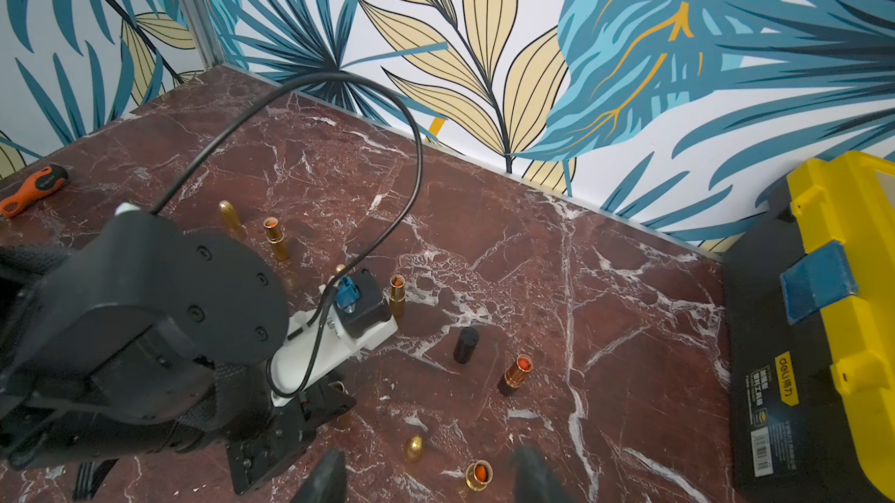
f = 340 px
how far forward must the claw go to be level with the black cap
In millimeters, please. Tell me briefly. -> Roughly 226 mm.
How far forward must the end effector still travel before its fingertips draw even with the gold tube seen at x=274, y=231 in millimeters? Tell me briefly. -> Close to 319 mm.
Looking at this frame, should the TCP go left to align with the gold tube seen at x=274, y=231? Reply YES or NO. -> YES
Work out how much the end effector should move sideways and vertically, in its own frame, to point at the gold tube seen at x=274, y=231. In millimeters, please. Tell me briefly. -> It's 184 mm left and 57 mm down.
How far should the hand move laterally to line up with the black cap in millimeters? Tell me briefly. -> 40 mm right, roughly.
